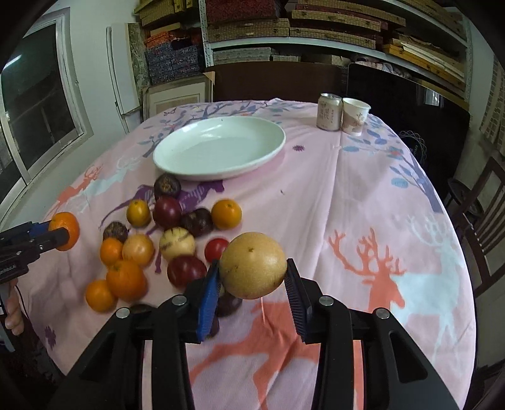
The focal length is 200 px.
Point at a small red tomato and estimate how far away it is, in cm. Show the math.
Pixel: (214, 248)
Opposite edges: (207, 261), (221, 238)
Apparent size = √((221 - 207)² + (261 - 238)²) = 27 px
Physical size ≈ 2.8 cm
Depth = focal length × physical size / apparent size = 200 × 2.8 / 27 = 20.7 cm
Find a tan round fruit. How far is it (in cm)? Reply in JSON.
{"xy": [253, 265], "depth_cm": 10.0}
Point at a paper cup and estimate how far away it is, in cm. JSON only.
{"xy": [356, 110], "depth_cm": 36.2}
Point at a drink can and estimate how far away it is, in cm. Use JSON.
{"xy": [328, 103], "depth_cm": 38.7}
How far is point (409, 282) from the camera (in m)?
0.160
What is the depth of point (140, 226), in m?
0.249
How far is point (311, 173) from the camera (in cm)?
30.7
